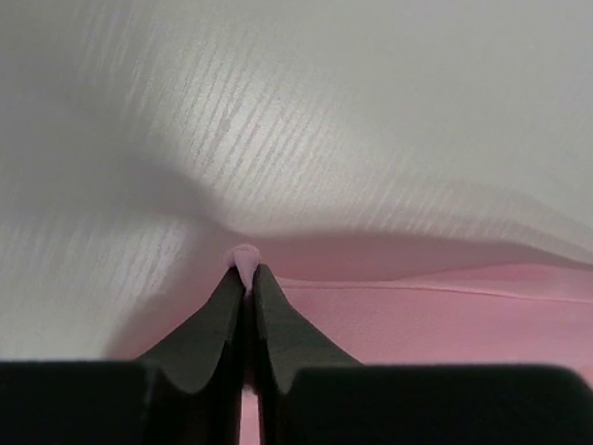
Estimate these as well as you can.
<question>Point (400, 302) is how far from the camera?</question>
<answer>8.2 inches.</answer>
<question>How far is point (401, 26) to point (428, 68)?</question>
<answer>0.7 inches.</answer>
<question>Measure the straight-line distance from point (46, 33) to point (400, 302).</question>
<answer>6.3 inches.</answer>
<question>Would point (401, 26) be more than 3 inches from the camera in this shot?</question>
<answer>Yes.</answer>
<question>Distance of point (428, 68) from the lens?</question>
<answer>7.0 inches.</answer>
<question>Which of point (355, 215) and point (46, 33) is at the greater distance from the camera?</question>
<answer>Point (355, 215).</answer>
